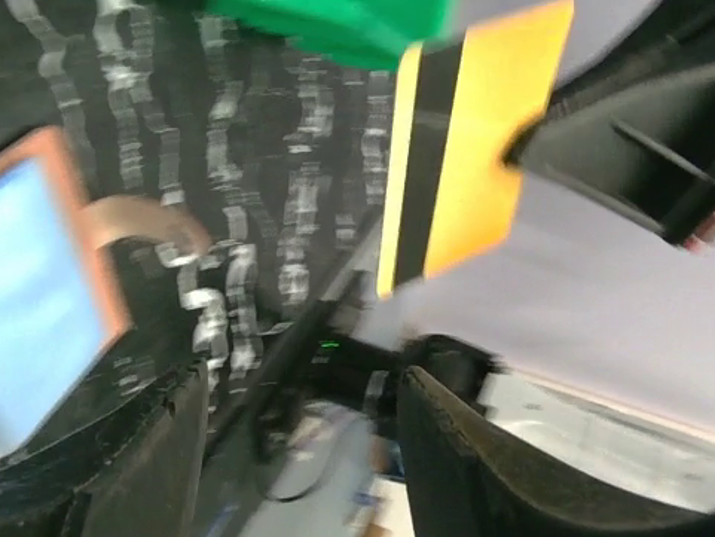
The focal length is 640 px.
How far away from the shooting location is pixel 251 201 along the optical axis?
0.386 m

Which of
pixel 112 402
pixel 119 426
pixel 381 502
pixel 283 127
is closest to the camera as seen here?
pixel 119 426

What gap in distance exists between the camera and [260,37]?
34.3 cm

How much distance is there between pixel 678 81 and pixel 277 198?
263 mm

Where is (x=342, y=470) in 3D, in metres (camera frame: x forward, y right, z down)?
(0.804, -0.020, 0.256)

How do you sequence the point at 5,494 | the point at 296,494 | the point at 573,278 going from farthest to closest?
1. the point at 573,278
2. the point at 296,494
3. the point at 5,494

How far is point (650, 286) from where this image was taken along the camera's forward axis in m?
0.718

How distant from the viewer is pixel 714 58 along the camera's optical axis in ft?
0.664

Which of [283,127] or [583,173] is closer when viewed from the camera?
[583,173]

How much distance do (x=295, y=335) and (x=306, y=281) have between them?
4.5cm

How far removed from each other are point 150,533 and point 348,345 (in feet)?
1.505

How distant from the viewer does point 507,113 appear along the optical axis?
17.9 centimetres

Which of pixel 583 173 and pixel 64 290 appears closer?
pixel 583 173

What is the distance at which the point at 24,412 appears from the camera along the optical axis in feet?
0.755

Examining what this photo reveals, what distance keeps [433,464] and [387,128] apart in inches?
20.22

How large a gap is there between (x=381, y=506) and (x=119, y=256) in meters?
0.866

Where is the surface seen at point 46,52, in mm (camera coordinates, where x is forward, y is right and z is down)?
(215, -106, -74)

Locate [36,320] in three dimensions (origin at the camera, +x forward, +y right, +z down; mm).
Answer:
(226, -118, 19)

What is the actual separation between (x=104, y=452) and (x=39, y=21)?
17.7cm

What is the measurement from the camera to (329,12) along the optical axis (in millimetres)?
252

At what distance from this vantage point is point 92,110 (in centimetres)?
24.3

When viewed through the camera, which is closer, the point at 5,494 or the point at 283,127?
the point at 5,494

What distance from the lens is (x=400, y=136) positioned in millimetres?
161
